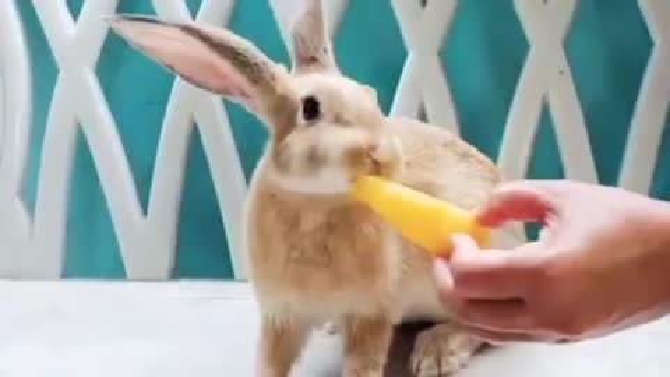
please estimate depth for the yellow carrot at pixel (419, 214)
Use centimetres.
129.8

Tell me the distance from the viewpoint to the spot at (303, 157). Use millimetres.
1345

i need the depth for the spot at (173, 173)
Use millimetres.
1802

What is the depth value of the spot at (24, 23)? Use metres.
1.873

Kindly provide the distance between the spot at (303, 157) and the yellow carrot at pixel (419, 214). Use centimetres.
8.9

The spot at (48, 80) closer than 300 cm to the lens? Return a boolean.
True

